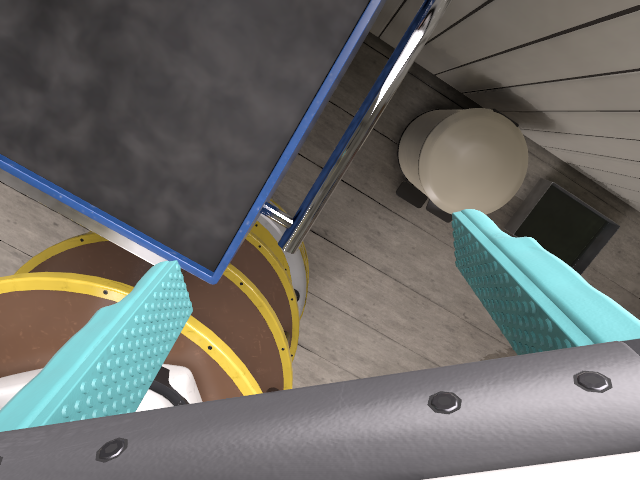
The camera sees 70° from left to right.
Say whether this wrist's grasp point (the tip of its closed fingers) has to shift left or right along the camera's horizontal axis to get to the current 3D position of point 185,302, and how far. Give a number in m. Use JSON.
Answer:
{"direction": "left", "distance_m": 0.053}

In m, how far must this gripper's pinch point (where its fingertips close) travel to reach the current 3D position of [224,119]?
0.301

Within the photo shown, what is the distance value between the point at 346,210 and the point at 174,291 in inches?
50.43

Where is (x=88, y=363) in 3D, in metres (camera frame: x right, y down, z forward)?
(-0.060, 0.032, 0.118)

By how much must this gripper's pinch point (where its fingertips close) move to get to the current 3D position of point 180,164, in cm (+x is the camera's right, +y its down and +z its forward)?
(-13.8, -8.5, 26.9)

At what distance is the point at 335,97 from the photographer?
135.1cm

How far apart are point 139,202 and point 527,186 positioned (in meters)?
1.270

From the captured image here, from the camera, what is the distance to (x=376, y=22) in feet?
3.776

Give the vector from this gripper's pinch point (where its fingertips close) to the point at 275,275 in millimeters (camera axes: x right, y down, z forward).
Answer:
(-100, 72, 852)

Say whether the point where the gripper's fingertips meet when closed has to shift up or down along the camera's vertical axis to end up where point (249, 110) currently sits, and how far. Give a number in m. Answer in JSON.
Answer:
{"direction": "up", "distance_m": 0.135}

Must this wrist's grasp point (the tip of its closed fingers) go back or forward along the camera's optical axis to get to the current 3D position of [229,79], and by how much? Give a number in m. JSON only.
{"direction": "forward", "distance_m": 0.247}

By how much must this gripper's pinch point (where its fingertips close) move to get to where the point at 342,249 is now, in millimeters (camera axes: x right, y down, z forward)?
(75, 21, 1296)

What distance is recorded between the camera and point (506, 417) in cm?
6.1

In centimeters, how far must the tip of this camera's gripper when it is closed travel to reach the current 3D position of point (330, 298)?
135.6

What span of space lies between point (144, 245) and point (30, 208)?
1.244 metres

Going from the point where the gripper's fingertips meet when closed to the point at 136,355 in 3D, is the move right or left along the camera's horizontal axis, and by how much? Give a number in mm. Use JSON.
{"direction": "left", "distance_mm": 55}

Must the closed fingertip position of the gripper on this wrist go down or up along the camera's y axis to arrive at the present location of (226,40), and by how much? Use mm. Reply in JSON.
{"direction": "up", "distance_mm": 195}

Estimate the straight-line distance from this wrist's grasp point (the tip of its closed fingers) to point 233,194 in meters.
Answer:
0.296

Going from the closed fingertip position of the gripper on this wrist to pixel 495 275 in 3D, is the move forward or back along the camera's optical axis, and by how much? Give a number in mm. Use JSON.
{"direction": "back", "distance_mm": 52}

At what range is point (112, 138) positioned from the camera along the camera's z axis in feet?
1.472
